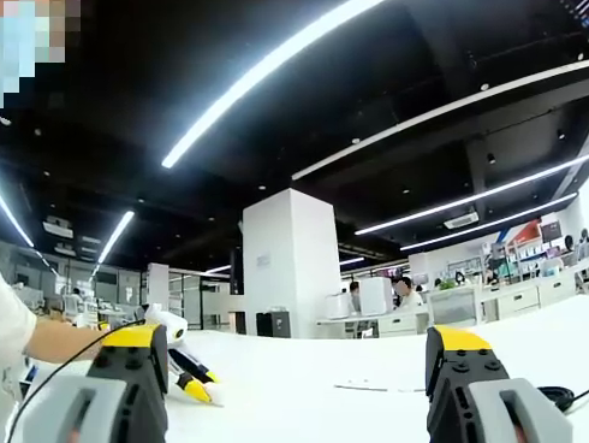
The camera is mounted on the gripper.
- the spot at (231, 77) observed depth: 78.8 in
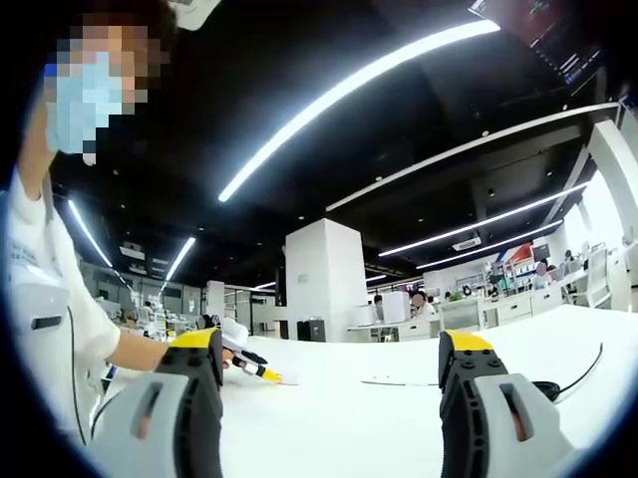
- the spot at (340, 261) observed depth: 135.5 in
